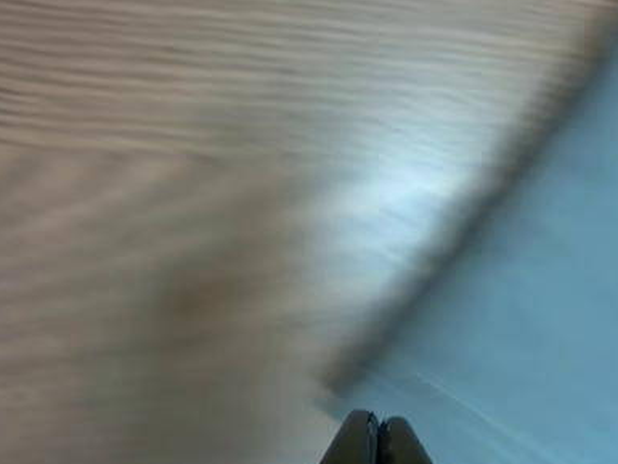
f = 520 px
Question: Depth estimate for pixel 575,315, please.
Answer: Around 206 mm.

Question: What's the depth to pixel 374,20?
Answer: Around 204 mm.

Question: Tell me the distance from the camera to pixel 357,26.
Answer: Around 204 mm.

Question: i need the depth for pixel 65,77
Answer: Around 203 mm.

Question: If I'm looking through this camera, how far away is pixel 336,58?
Answer: Around 204 mm.

Question: Pixel 312,379 — depth?
Answer: Around 204 mm.

Question: In the actual world, pixel 26,284 is how far from pixel 312,379?
Answer: Around 110 mm.

Question: Pixel 575,315 and pixel 374,20: distance?
Answer: Around 146 mm.

